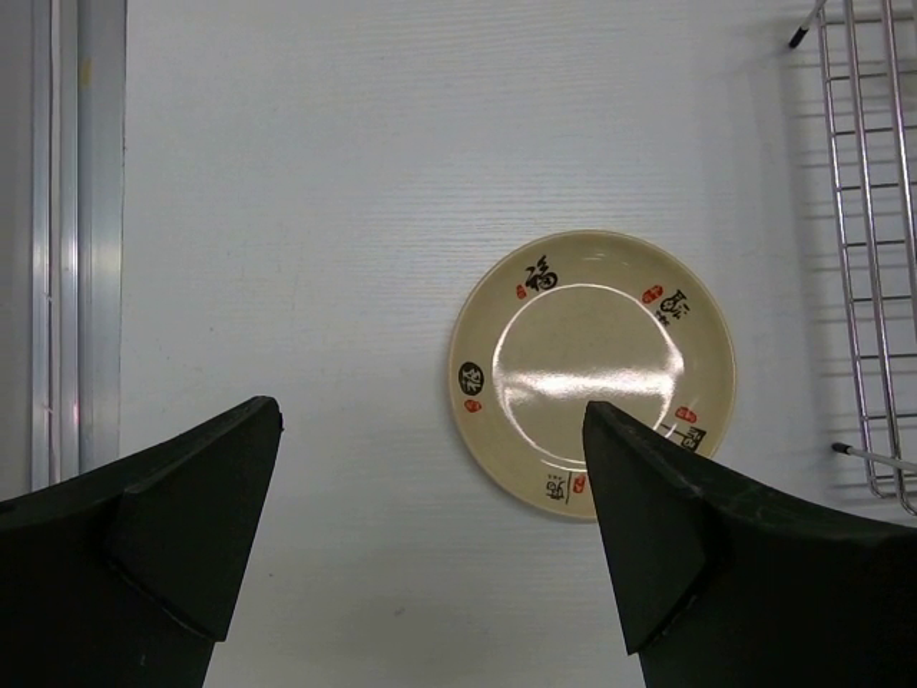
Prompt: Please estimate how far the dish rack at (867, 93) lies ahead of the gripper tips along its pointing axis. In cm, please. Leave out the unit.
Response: 23.7

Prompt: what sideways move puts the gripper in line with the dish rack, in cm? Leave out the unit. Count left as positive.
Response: -24.5

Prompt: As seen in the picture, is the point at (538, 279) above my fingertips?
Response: yes

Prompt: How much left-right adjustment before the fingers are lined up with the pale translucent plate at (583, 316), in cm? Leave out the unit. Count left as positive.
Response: -7.9

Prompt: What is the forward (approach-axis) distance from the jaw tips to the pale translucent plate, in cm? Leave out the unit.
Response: 12.8

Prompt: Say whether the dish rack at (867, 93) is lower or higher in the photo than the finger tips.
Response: higher

